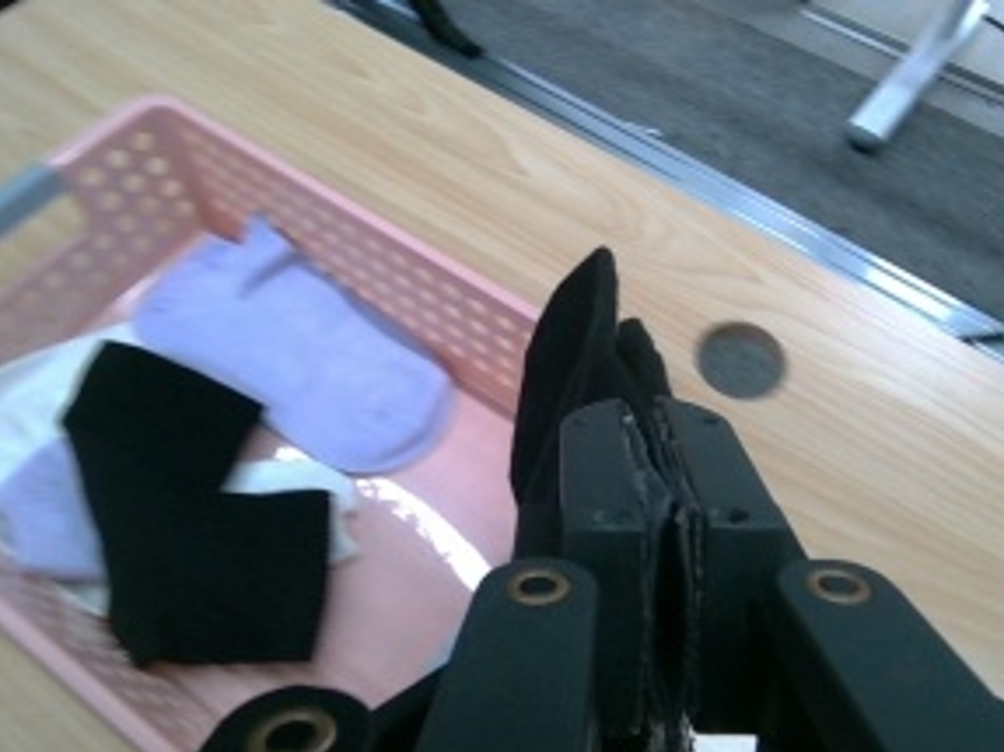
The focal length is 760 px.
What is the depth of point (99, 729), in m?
0.32
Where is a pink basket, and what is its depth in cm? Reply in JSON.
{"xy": [162, 180], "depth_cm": 39.8}
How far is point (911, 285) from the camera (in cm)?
119.9
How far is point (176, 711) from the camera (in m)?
0.29
